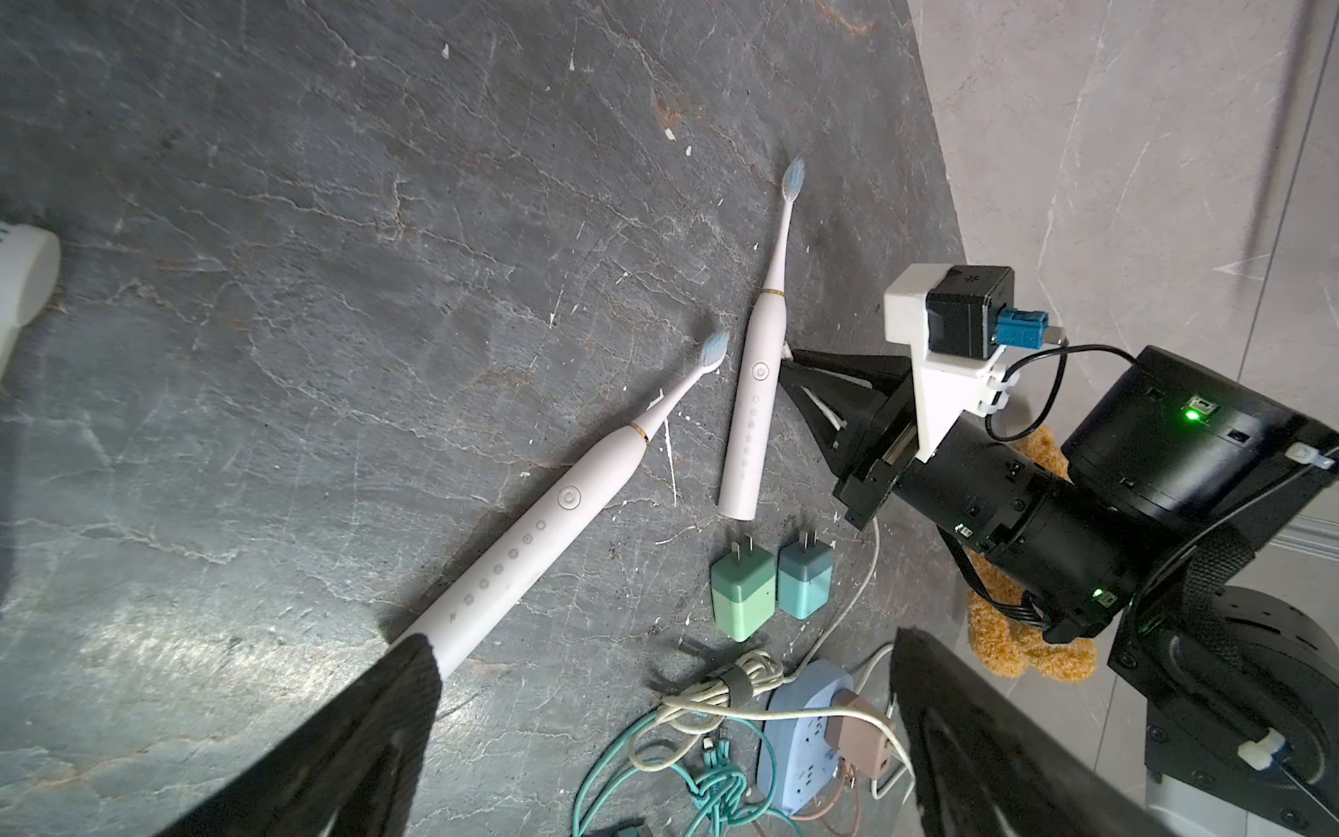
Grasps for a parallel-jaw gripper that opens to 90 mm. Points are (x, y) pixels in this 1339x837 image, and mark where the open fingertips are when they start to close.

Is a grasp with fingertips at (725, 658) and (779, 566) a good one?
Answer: No

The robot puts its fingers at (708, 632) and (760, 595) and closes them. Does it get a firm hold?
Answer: Yes

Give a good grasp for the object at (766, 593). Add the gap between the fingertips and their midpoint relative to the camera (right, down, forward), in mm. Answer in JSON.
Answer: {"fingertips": [[704, 635], [764, 539]], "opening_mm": 74, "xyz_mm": [47, 120, 325]}

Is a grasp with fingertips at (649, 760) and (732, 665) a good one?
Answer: No

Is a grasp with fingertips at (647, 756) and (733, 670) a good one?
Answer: No

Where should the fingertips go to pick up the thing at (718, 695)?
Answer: [[688, 658], [698, 757]]

